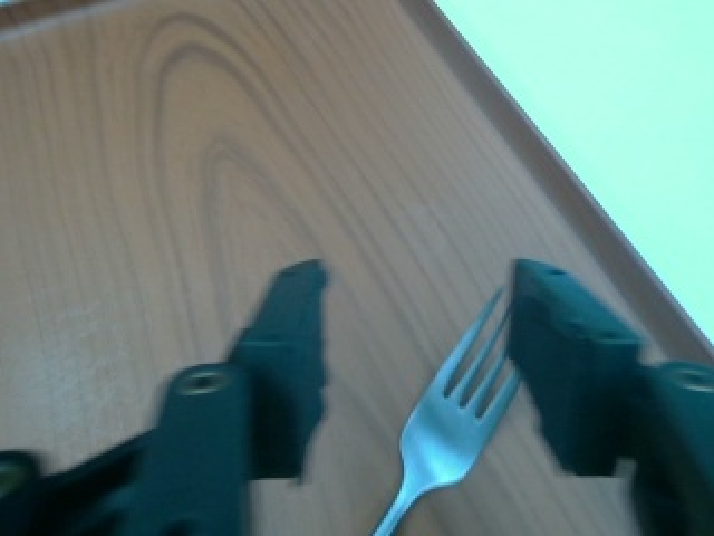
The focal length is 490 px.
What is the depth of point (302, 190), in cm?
19.7
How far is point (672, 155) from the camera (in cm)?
20.5
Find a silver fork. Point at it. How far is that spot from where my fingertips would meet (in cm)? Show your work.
Where the fingertips would meet: pixel (412, 305), depth ≈ 11.2 cm
Silver fork: pixel (449, 429), depth ≈ 15.3 cm
Forward = object depth − fingertip depth = 15.3 − 11.2 = 4.1 cm
Right of the fingertips ≈ 1.5 cm
Down from the fingertips ≈ 4.2 cm
Distance = √(forward² + right² + down²) = √(4.1² + 1.5² + 4.2²) = 6.1 cm
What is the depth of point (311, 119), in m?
0.21
